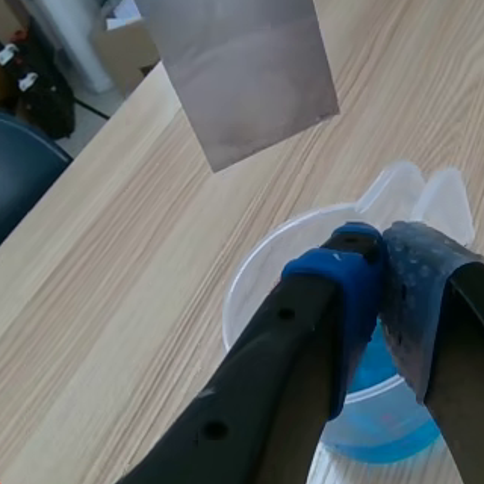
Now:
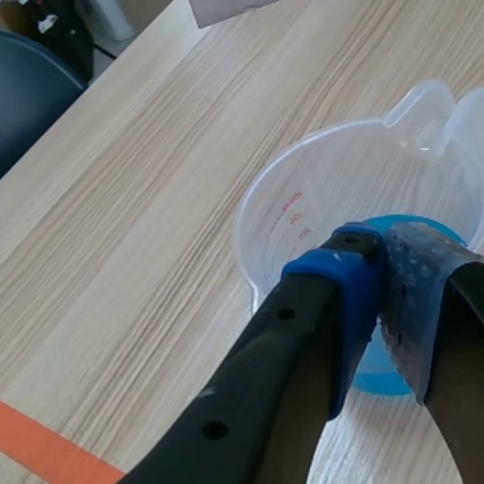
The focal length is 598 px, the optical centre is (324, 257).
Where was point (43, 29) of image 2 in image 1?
[23, 87]
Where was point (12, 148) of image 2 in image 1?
[1, 223]
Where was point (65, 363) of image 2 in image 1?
[64, 442]
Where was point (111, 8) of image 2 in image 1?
[89, 62]
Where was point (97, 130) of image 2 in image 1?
[84, 204]
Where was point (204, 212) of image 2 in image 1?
[193, 283]
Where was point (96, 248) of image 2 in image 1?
[88, 324]
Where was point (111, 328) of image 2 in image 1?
[107, 405]
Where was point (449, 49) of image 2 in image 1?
[418, 112]
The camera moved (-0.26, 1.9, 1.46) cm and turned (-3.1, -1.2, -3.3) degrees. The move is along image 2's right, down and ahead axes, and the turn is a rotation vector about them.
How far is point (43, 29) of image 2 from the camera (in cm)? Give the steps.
Same point in image 1: (23, 87)
Lens distortion: small
Without the rotation = (23, 87) rotated by (3.1, 1.2, 3.3) degrees = (45, 36)
Parallax in y = 36 - 29 = 7 px, too small to triangulate
Estimated depth ≈ 171.8 cm
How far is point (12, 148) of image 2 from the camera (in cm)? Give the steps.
Same point in image 1: (1, 223)
Lens distortion: small
Without the rotation = (1, 223) rotated by (3.1, 1.2, 3.3) degrees = (19, 173)
Parallax in y = 173 - 148 = 25 px
Pixels from centre = 173 - 257 = -84 px
Depth = (focal length × move down - pixels from centre × move ahead) / parallax = (598 × 1.9 - (-84) × 1.46) / 25 = (1136.2 - (-122.64)) / 25 = 1258.84 / 25 = 50.4 cm
